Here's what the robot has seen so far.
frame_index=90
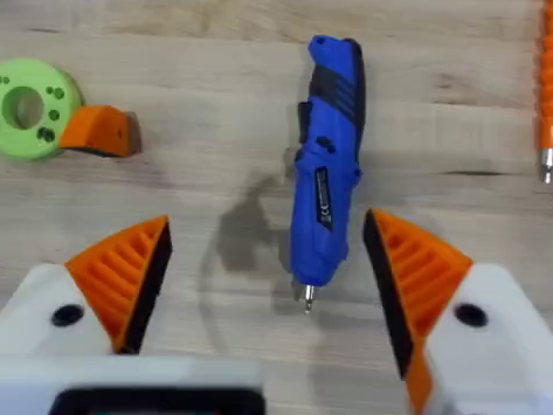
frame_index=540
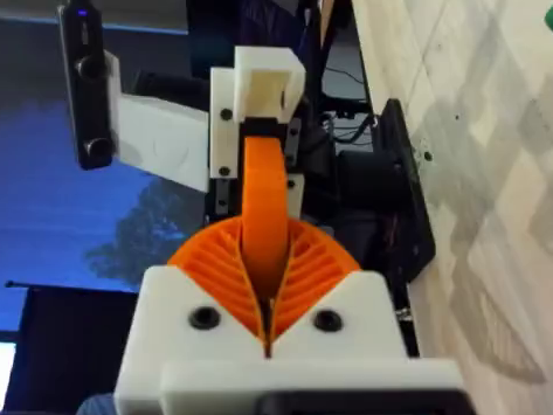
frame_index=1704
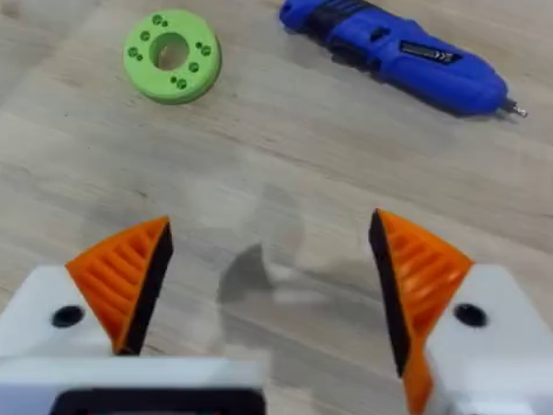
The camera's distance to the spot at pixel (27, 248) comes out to 15.6 inches.
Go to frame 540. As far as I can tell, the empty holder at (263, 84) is 8.8 inches from the camera.
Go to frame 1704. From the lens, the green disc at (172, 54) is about 16.2 inches away.
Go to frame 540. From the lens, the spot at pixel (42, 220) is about 93.8 inches away.
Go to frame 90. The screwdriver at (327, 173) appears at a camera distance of 13.4 inches.
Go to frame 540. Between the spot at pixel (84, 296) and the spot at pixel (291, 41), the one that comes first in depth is the spot at pixel (291, 41).
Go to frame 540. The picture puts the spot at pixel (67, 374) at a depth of 55.5 inches.
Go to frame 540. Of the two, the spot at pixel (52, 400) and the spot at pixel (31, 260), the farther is the spot at pixel (31, 260).
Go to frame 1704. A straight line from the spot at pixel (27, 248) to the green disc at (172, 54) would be 9.2 inches long.
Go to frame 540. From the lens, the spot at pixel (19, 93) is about 108.5 inches away.
